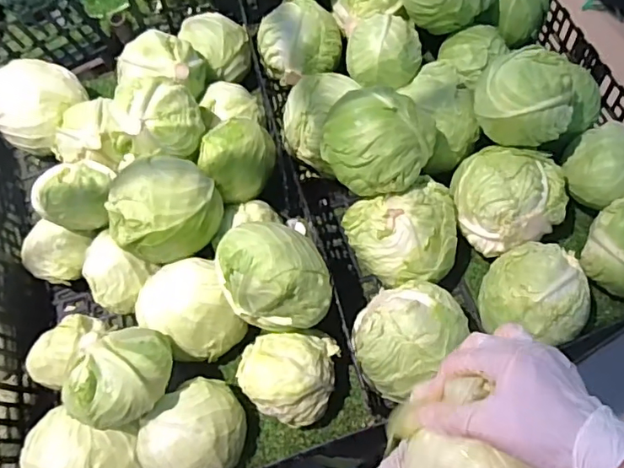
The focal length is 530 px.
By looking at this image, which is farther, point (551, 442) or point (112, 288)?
point (112, 288)

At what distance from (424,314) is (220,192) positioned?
329 millimetres

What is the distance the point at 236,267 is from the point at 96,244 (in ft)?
0.804

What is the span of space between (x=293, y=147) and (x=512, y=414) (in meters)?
0.560

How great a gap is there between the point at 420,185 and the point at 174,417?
1.367ft

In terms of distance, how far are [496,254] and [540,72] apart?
0.785 ft

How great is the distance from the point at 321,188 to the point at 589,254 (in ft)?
1.325

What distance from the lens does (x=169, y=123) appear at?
71.6 cm

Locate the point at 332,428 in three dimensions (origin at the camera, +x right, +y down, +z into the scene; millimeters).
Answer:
(29, 259, 706)

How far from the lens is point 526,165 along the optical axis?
0.678 meters

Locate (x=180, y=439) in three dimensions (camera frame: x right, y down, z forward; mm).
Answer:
(-149, 237, 628)

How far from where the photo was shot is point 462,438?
0.350 metres

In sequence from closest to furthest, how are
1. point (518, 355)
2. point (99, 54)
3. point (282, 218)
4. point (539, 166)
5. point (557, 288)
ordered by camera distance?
point (518, 355) → point (557, 288) → point (539, 166) → point (282, 218) → point (99, 54)

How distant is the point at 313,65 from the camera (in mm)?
855

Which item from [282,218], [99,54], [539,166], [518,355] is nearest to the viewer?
[518,355]

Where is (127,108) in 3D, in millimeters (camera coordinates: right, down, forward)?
(-233, -161, 714)

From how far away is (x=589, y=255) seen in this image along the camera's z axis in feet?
2.236

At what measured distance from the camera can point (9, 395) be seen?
71.7 cm

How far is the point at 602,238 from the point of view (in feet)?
2.165

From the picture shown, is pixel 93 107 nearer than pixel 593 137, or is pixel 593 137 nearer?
pixel 593 137

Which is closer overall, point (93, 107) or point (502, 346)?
point (502, 346)

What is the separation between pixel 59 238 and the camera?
78.3 centimetres

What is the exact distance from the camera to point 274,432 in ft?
2.372
